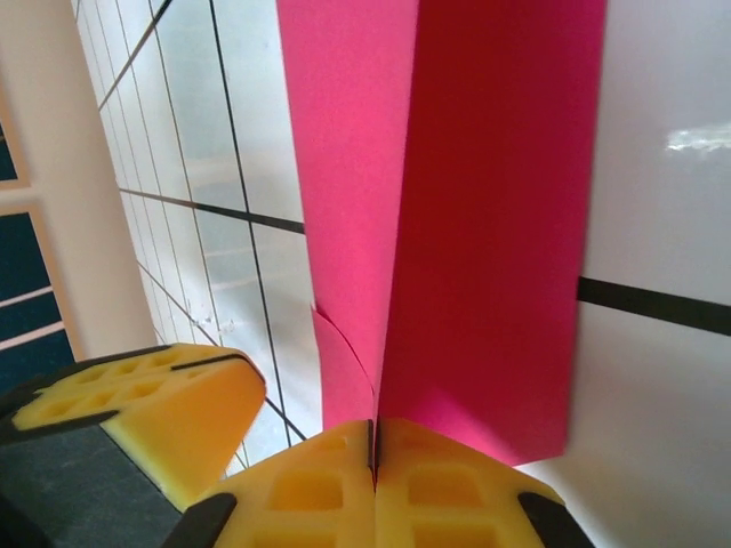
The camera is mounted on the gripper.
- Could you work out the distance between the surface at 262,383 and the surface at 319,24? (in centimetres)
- Roughly 10 cm in a straight line.
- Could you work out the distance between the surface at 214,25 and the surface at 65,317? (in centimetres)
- Roughly 61 cm in a straight line.
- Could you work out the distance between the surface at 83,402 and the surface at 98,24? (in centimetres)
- Roughly 43 cm in a straight line.
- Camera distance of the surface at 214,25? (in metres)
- Around 0.17 m.
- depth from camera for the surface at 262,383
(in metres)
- The surface at 262,383 sits about 0.14 m away.
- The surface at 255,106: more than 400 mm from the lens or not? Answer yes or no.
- no
